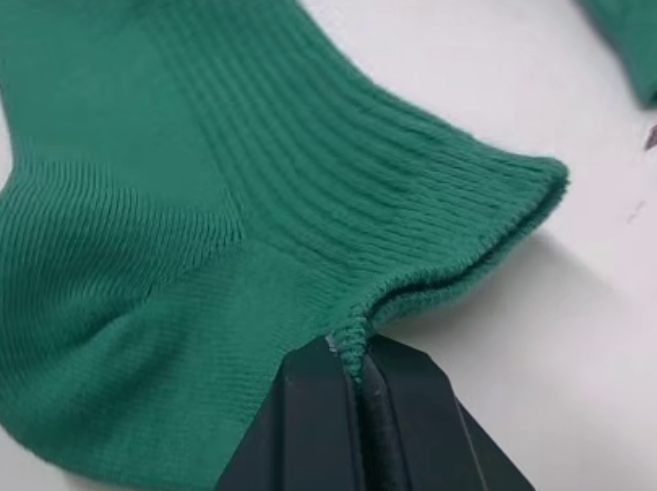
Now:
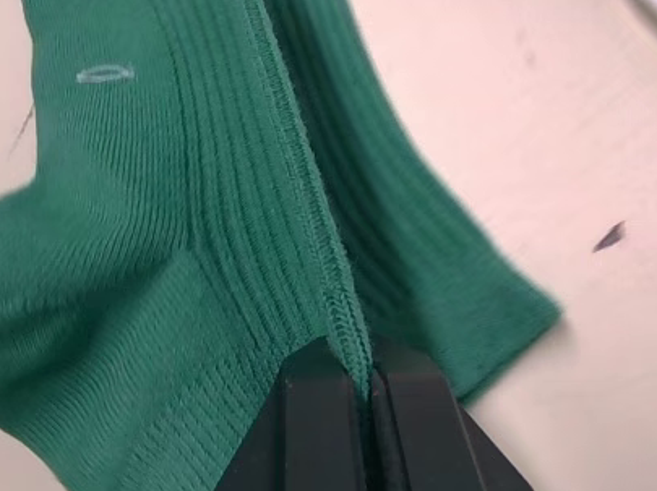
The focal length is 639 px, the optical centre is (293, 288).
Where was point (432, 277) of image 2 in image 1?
[522, 177]
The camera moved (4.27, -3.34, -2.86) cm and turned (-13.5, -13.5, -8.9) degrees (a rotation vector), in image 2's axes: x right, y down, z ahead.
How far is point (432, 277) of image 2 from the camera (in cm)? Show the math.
Match in image 1: (522, 177)
Lens distortion: small
Without the rotation = (522, 177) rotated by (13.5, 13.5, 8.9) degrees = (768, 44)
Disparity in x = 768 - 432 = 336 px
Pixels from centre = 768 - 293 = 475 px
Depth = (focal length × move right - pixels from centre × move ahead) / disparity = (639 × 4.27 - 475 × (-2.86)) / 336 = (2728.53 - (-1358.5)) / 336 = 4087.03 / 336 = 12.2 cm
